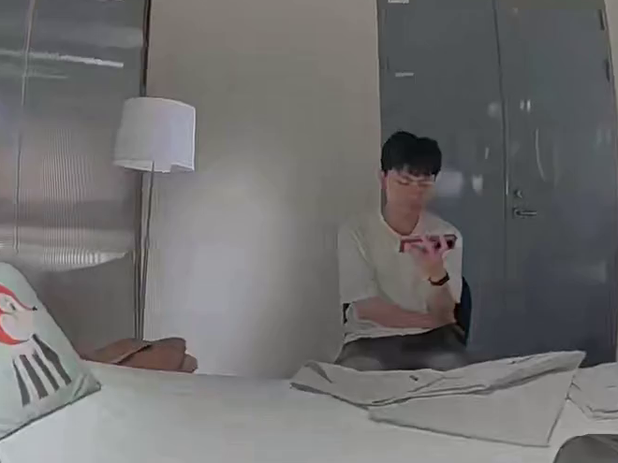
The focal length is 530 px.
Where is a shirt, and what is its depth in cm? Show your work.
Location: (372, 261)
Opposite edges: (339, 276), (461, 272)
Span in the image = √((461 − 339)² + (276 − 272)²) = 122 px
Real span ≈ 40.1 cm
Depth = focal length × real span ÷ span in the image = 530 × 40.1 ÷ 122 = 174.2 cm
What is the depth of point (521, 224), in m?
2.812
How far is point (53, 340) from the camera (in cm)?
112.7
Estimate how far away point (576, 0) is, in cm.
283.2
